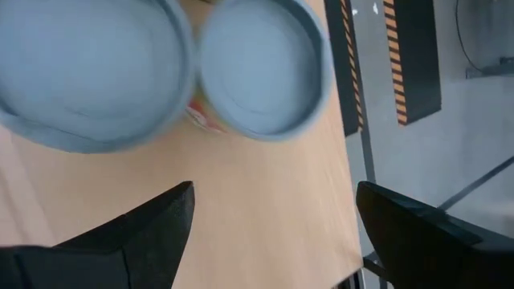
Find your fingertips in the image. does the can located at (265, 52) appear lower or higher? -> Higher.
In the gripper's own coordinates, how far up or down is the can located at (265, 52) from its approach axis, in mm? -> Up 54 mm.
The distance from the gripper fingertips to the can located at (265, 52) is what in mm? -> About 58 mm.
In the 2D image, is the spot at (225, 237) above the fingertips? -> No.
